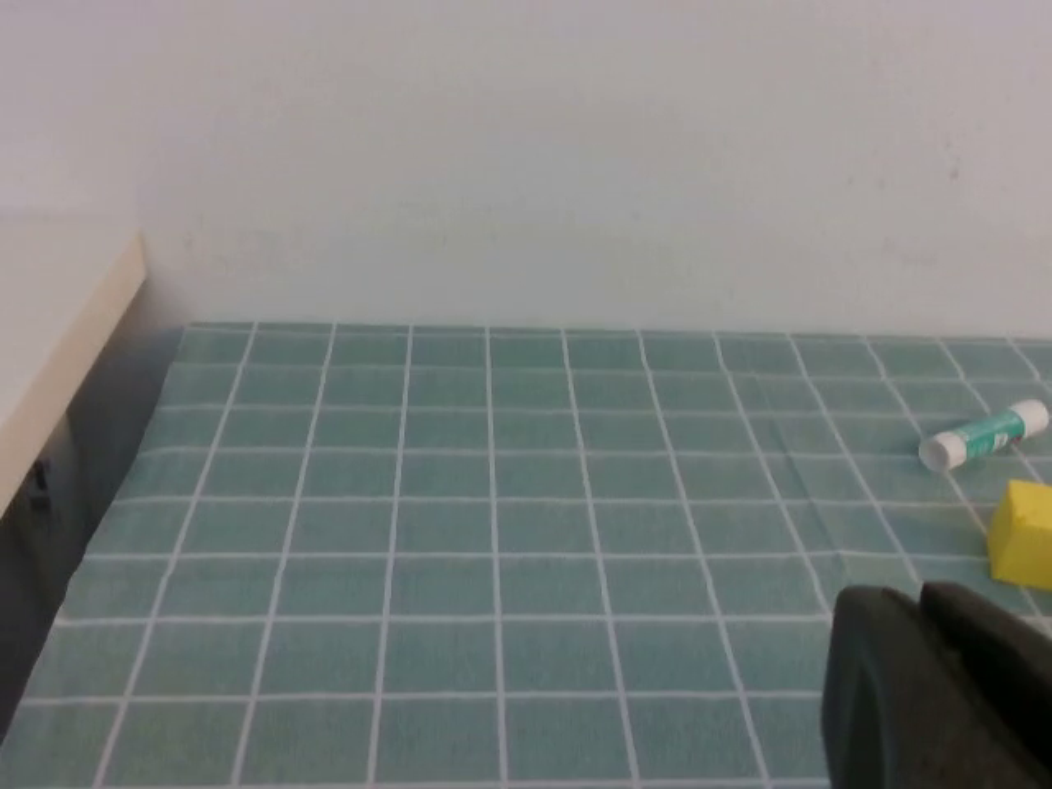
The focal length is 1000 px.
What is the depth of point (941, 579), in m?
0.451
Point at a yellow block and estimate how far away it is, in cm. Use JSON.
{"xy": [1021, 530], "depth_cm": 43.4}
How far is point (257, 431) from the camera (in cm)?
51.4
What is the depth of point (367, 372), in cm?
56.8
